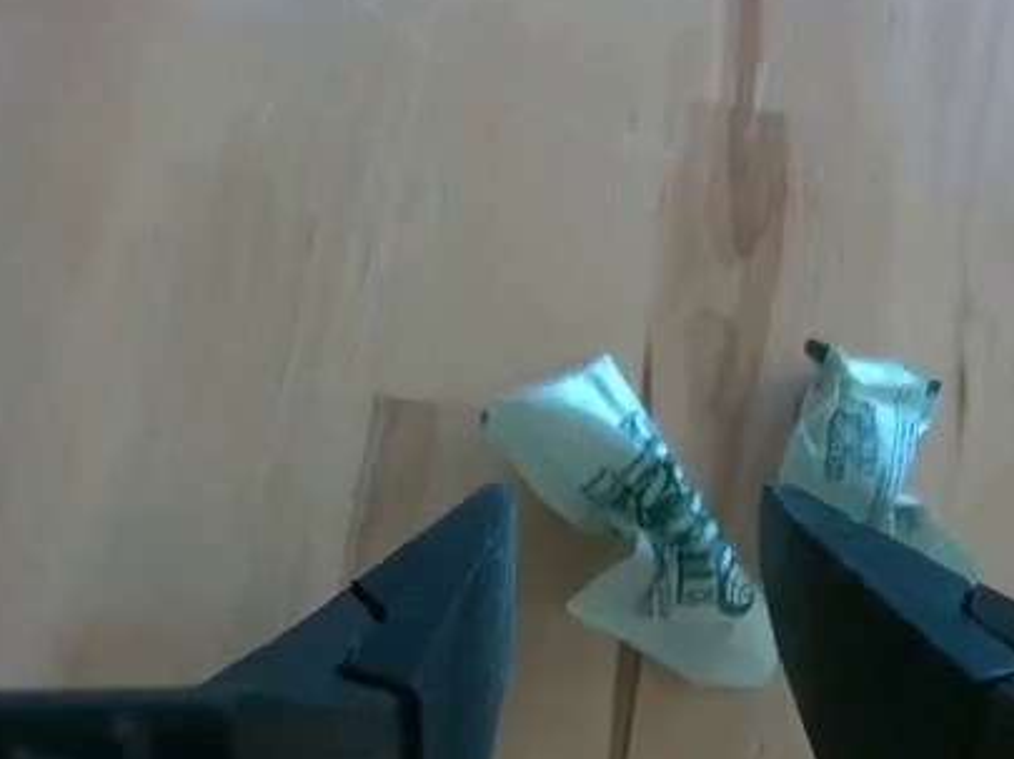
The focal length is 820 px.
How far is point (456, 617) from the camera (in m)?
0.07
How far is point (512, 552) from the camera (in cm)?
9.5
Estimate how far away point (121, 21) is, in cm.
14.3
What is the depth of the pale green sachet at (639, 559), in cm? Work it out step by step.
True span ≈ 5.3 cm
Opposite edges: (536, 387), (715, 686)
Span in pixels = √((715 - 536)² + (686 - 387)²) = 348 px
Distance = focal length · true span / span in pixels = 820 · 5.3 / 348 = 12.5 cm
